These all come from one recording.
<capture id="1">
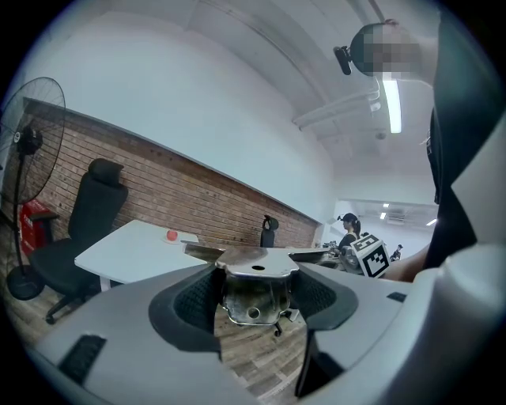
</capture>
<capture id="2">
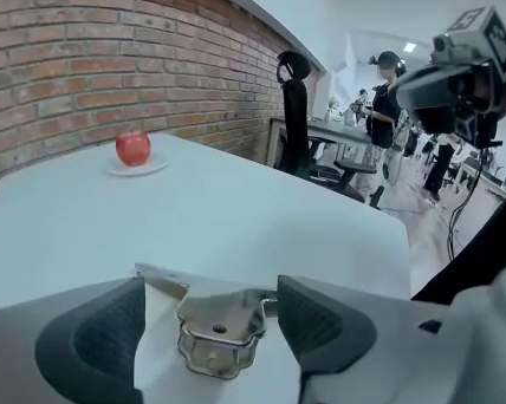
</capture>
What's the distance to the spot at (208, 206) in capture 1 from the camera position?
1.21 m.

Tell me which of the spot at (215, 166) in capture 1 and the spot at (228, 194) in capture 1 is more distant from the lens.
The spot at (228, 194) in capture 1.

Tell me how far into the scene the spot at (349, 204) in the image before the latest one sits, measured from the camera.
3.82 m.

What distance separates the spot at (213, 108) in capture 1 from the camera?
1.01 m.

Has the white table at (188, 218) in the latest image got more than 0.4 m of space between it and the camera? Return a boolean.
False

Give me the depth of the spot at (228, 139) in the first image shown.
1.15 m.

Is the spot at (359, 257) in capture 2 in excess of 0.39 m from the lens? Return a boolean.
False

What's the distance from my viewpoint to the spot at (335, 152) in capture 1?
2.48 m.

